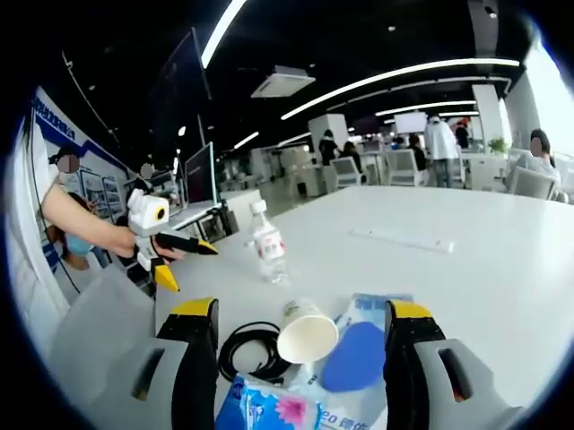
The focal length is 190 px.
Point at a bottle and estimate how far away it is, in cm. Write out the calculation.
Location: (267, 241)
Opposite edges: (255, 245), (281, 238)
Apparent span = √((281 − 255)² + (245 − 238)²) = 27 px
True span ≈ 5.4 cm
Depth = focal length × true span ÷ apparent span = 190 × 5.4 ÷ 27 = 38.0 cm
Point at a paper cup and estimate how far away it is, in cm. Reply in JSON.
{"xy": [308, 338], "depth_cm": 18.6}
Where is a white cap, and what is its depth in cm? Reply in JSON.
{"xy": [260, 206], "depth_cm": 35.8}
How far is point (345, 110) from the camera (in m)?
4.853
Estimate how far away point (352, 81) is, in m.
3.276
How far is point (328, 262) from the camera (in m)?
0.436
